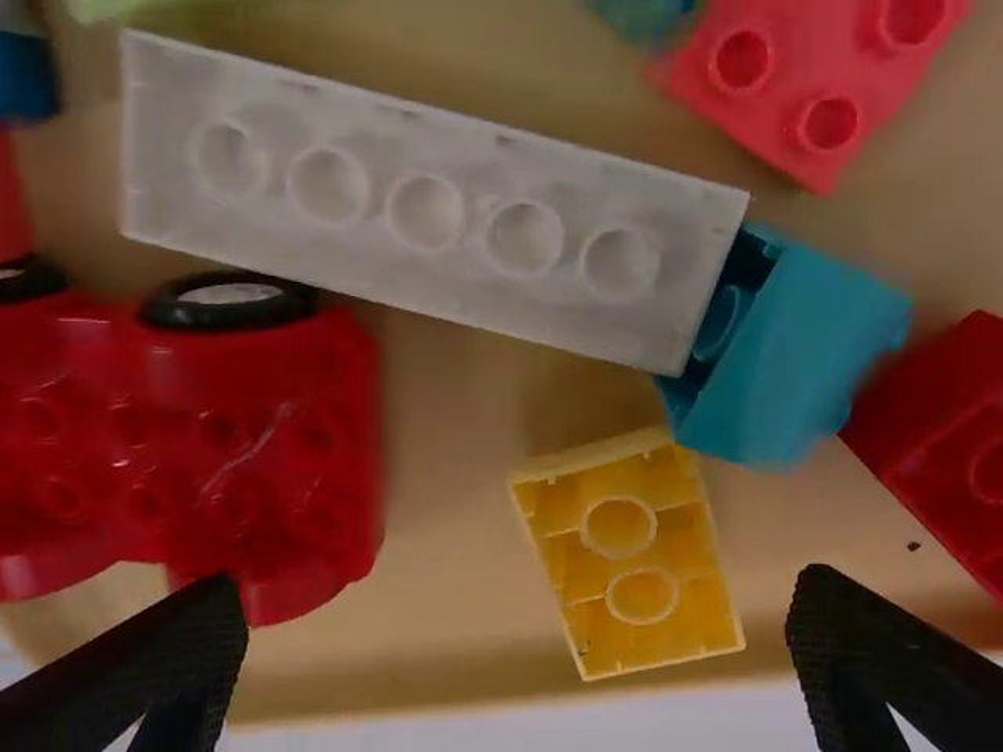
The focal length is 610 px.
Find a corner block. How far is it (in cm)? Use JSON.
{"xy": [800, 353], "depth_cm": 8.7}
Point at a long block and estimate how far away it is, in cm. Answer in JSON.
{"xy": [425, 220], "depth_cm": 10.1}
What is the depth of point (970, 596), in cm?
13.4
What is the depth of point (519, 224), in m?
0.100
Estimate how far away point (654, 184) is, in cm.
9.5
